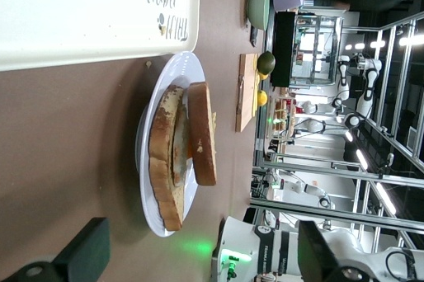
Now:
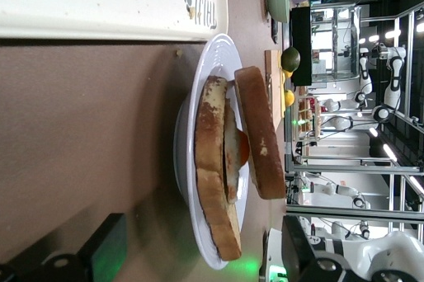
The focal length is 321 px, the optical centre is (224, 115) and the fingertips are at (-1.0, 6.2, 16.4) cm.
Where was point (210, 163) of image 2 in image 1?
[160, 154]
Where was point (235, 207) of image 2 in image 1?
[183, 190]
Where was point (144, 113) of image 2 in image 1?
[113, 112]
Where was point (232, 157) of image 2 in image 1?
[178, 151]
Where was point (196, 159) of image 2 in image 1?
[149, 150]
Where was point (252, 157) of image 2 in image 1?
[192, 153]
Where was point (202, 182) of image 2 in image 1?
[152, 168]
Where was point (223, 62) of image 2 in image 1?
[185, 73]
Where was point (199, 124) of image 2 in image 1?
[154, 124]
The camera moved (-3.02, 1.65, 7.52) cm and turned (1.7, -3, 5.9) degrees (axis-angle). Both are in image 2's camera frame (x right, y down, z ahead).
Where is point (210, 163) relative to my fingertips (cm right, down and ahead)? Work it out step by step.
Same point in image 1: (160, 154)
Lens distortion: small
Without the rotation = (160, 154) rotated by (-1.7, 3, -5.9) degrees = (182, 169)
Shift in x = 182 - 210 = -28 px
Pixels from centre = 182 - 224 = -42 px
Depth = (focal length * move right - pixels from centre * move ahead) / shift = (321 * (-3.02) - (-42) * 7.52) / (-28) = (-969.42 - (-315.84)) / (-28) = -653.58 / (-28) = 23.3 cm
Right of the camera = (x - centre x) * depth / focal length = (210 - 224) * 23.3 / 321 = -1.0 cm
Down from the camera = (y - centre y) * depth / focal length = (163 - 115) * 23.3 / 321 = 3.5 cm
From the fingertips = (right, down, depth) - fingertips = (-1.0, 3.5, 23.3) - (-1.0, 6.2, 16.4) = (0.0, -2.7, 6.9) cm
Between the fingers? no
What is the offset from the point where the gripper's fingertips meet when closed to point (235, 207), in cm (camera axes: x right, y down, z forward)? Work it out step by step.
Same point in image 1: (183, 190)
Lens distortion: small
Without the rotation = (183, 190) rotated by (-1.7, 3, -5.9) degrees = (208, 203)
Shift in x = 208 - 235 = -27 px
Pixels from centre = 208 - 224 = -16 px
Depth = (focal length * move right - pixels from centre * move ahead) / shift = (321 * (-3.02) - (-16) * 7.52) / (-27) = (-969.42 - (-120.32)) / (-27) = -849.1 / (-27) = 31.4 cm
Right of the camera = (x - centre x) * depth / focal length = (235 - 224) * 31.4 / 321 = 1.1 cm
Down from the camera = (y - centre y) * depth / focal length = (207 - 115) * 31.4 / 321 = 9.0 cm
From the fingertips = (right, down, depth) - fingertips = (1.1, 9.0, 31.4) - (-1.0, 6.2, 16.4) = (2.1, 2.8, 15.0) cm
Between the fingers? no
